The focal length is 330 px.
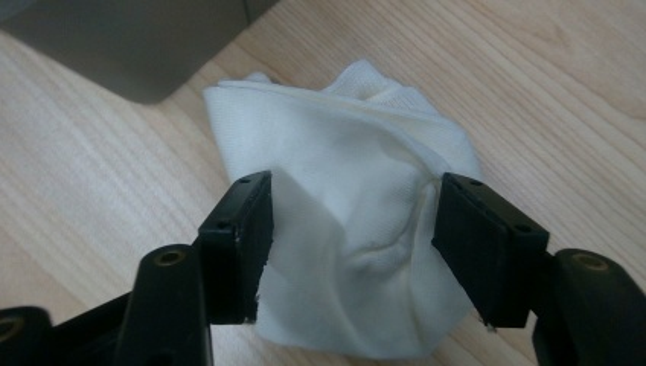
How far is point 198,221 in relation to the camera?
0.415 ft

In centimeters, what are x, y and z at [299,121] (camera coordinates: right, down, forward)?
(-0.7, -1.8, 10.0)

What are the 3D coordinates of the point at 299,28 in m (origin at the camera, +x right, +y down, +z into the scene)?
(-0.010, -0.064, 0.138)

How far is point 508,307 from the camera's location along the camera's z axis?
0.228ft

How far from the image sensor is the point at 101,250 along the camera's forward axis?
0.404 feet

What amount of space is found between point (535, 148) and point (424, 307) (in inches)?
3.46

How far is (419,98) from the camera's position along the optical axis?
0.113 m

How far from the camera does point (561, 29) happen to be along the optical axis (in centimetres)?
14.4

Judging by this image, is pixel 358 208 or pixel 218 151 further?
pixel 218 151

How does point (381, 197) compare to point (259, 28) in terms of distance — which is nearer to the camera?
point (381, 197)

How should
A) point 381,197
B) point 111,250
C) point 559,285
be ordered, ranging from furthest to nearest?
point 111,250 > point 381,197 > point 559,285

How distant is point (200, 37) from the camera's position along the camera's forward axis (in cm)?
11.7

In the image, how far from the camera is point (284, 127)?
0.101 metres

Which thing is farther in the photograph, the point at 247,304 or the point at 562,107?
the point at 562,107

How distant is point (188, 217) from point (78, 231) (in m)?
0.041

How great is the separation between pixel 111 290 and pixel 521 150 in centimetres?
17.0

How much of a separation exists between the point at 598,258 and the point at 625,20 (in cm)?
14.4

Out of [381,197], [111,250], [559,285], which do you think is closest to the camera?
[559,285]

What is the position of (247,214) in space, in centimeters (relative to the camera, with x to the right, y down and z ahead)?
(-1.7, 0.7, 7.5)

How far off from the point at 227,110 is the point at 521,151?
0.118 m

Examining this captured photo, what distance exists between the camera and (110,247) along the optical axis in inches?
4.86

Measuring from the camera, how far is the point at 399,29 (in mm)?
140

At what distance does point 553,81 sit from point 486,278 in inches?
4.46
